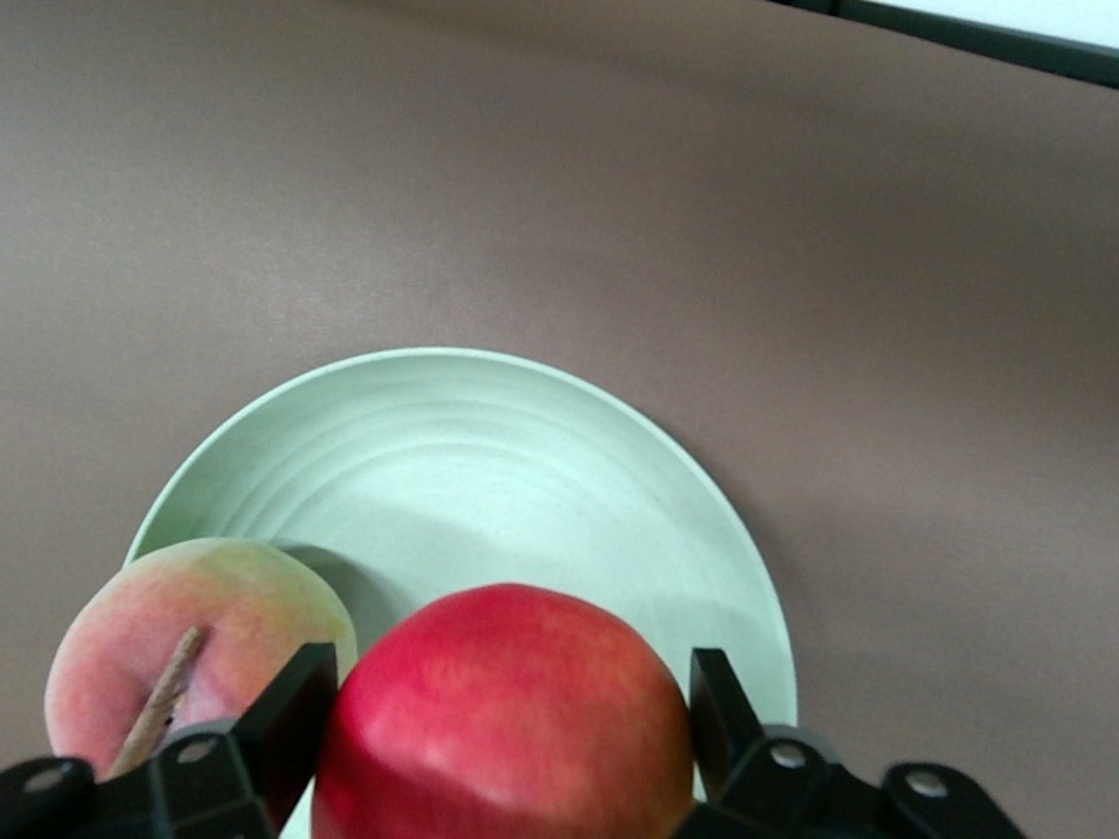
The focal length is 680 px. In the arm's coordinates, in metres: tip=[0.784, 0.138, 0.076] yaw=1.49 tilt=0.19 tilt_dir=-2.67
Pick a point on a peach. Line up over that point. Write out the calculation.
Peach: pixel (257, 603)
Where the gripper would land: (519, 668)
Offset right in the picture ≈ -0.078 m
Offset up in the picture ≈ 0.010 m
Picture right, in the arm's axes = (cos(yaw), sin(yaw)) = (cos(1.49), sin(1.49)) = (0.081, 0.997)
Picture up, in the arm's axes = (-sin(yaw), cos(yaw)) = (-0.997, 0.081)
Move = offset right * picture right + offset up * picture up = -0.078 * (0.081, 0.997) + 0.010 * (-0.997, 0.081) = (-0.016, -0.077) m
Target = tip + move = (0.784, 0.138) + (-0.016, -0.077) = (0.768, 0.061) m
Length of the move = sqrt((-0.016)^2 + (-0.077)^2) = 0.079 m
Lined up before moving (within 0.02 m)? 0.079 >= 0.02, so no
